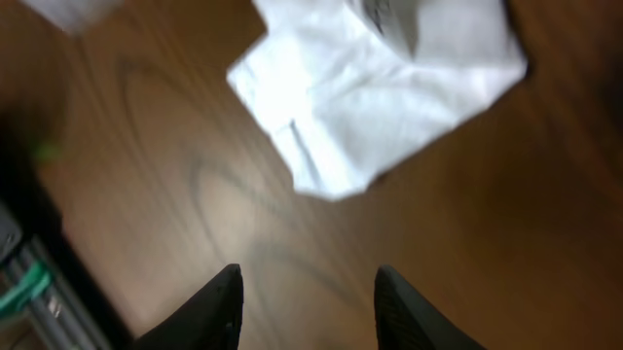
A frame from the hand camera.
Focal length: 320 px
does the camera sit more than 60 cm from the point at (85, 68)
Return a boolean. false
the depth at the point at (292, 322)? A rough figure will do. The depth is 26 cm.
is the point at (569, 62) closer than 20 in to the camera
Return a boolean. true
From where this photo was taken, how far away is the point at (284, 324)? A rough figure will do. Its depth is about 26 cm.
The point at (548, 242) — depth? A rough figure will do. 22 cm from the camera.
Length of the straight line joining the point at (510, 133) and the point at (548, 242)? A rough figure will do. Estimated: 8 cm.
